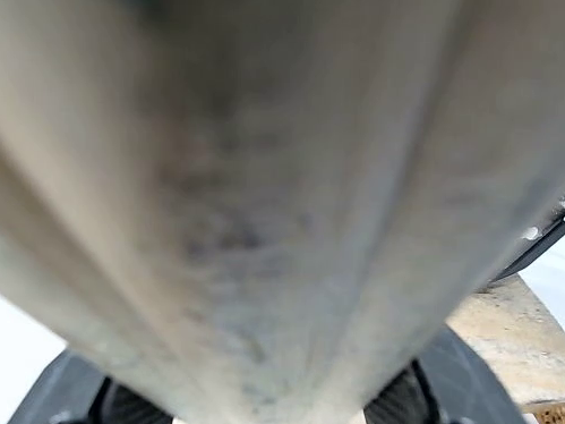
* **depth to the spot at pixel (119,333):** 4.9 centimeters
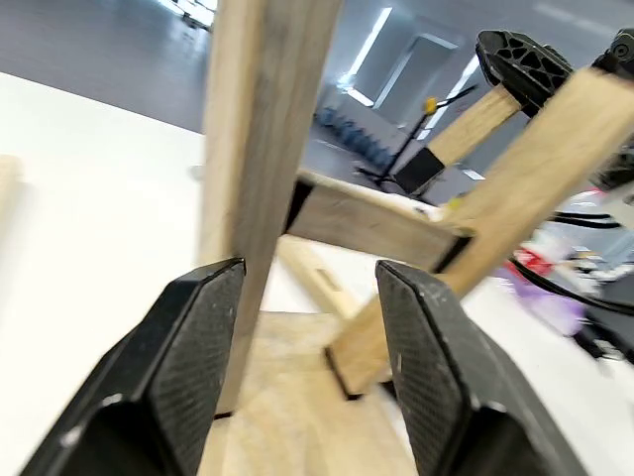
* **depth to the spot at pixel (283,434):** 15.6 centimeters
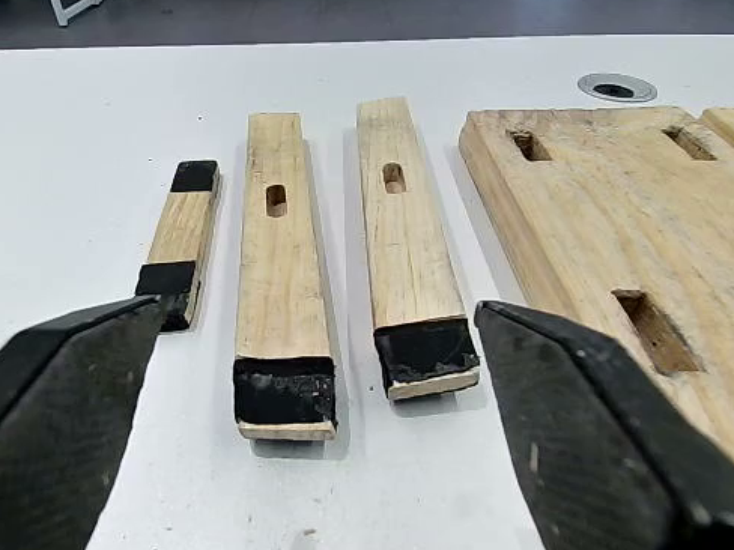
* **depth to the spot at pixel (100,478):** 7.0 centimeters
